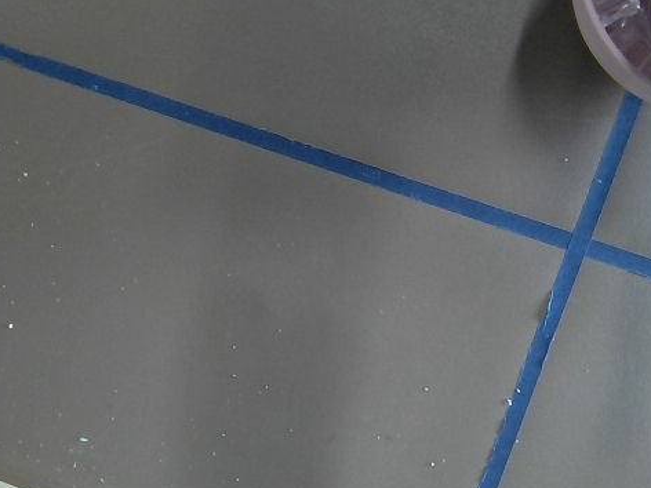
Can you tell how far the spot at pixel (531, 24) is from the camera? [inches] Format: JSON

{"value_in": 13.8}

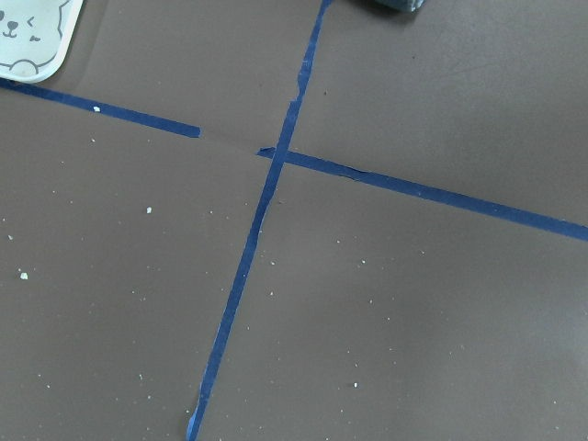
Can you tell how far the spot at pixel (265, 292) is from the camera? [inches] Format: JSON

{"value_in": 13.2}

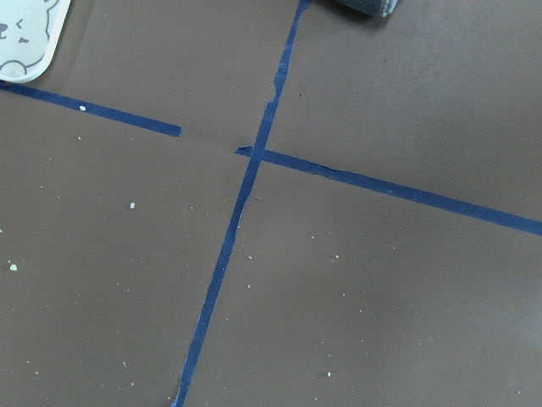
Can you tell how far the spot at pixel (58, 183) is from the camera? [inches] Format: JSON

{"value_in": 14.2}

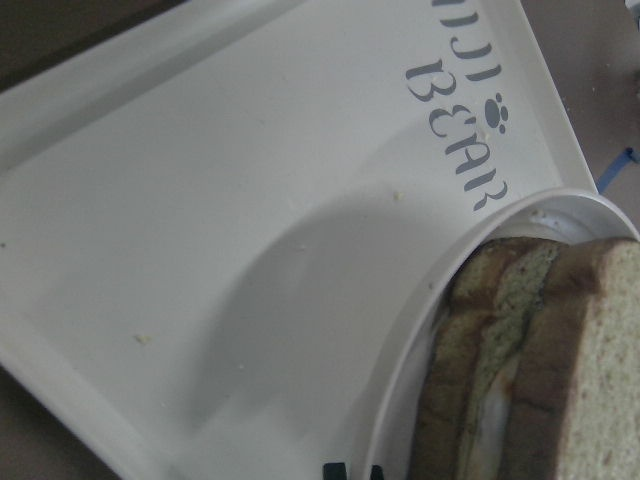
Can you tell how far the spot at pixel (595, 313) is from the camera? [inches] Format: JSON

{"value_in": 5.5}

